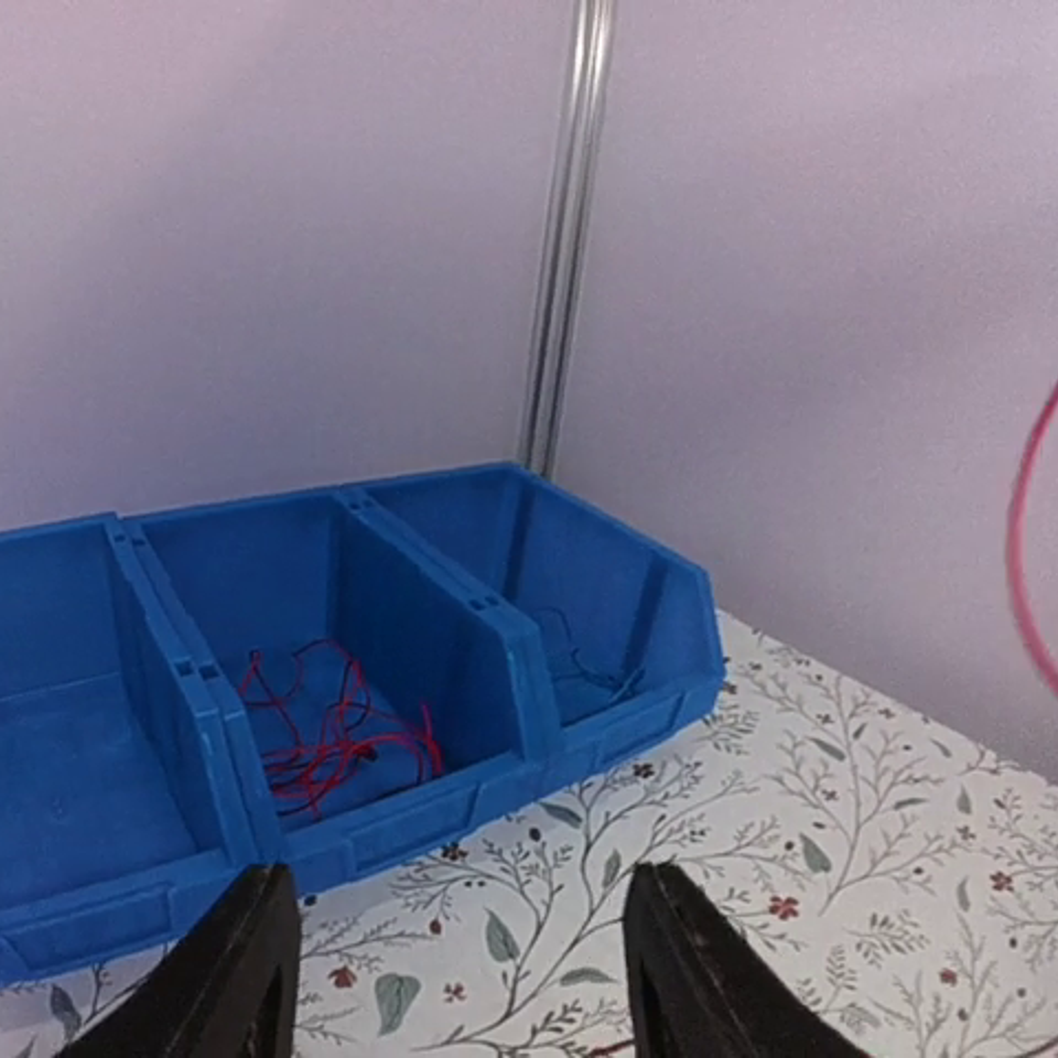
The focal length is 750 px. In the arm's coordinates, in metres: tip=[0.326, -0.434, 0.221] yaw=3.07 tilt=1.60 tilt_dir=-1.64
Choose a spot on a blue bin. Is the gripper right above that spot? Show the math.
Blue bin: pixel (42, 770)
Where the gripper would land: below the picture
Gap right in the picture ≈ -0.210 m
Gap up in the picture ≈ 0.210 m
Picture right, in the arm's axes = (cos(yaw), sin(yaw)) = (cos(3.07), sin(3.07)) = (-0.997, 0.072)
Picture up, in the arm's axes = (-sin(yaw), cos(yaw)) = (-0.072, -0.997)
Move = gap right × picture right + gap up × picture up = -0.210 × (-0.997, 0.072) + 0.210 × (-0.072, -0.997) = (0.194, -0.224) m
Target = tip + move = (0.326, -0.434) + (0.194, -0.224) = (0.520, -0.658) m
Length of the move = √(0.194² + (-0.224)²) = 0.296 m
Lined up (within 0.02 m)? 0.296 ≥ 0.02, so no
